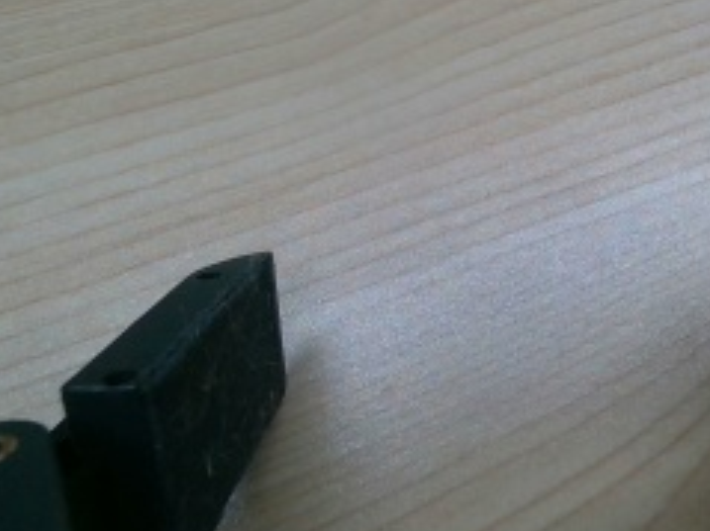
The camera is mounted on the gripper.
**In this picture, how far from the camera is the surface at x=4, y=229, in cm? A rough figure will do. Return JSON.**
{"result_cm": 13}

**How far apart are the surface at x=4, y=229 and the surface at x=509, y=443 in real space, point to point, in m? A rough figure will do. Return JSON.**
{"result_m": 0.10}

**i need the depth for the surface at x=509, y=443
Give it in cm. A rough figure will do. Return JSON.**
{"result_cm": 10}

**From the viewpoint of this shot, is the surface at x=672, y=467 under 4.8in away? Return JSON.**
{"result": true}

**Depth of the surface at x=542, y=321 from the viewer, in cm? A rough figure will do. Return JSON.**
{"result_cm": 11}

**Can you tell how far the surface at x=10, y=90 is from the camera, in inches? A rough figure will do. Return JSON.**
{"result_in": 6}

